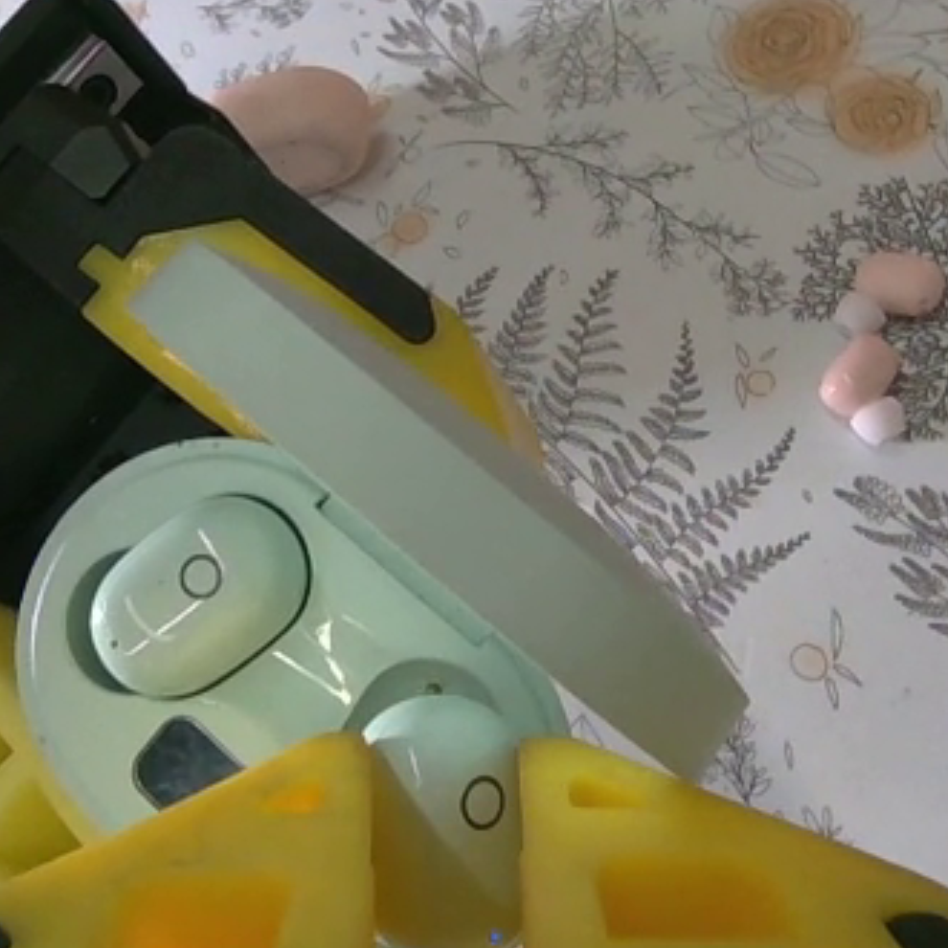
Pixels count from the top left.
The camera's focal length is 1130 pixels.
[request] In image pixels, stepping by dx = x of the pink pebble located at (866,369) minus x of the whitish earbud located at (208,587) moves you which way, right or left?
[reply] Right.
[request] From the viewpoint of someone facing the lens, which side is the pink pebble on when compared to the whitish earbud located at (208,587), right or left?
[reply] Left.
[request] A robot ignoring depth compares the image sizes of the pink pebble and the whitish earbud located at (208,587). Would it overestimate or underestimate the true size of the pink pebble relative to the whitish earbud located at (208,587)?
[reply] Underestimate.
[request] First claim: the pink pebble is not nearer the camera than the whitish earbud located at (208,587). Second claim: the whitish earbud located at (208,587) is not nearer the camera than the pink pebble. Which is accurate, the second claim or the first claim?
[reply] The first claim.
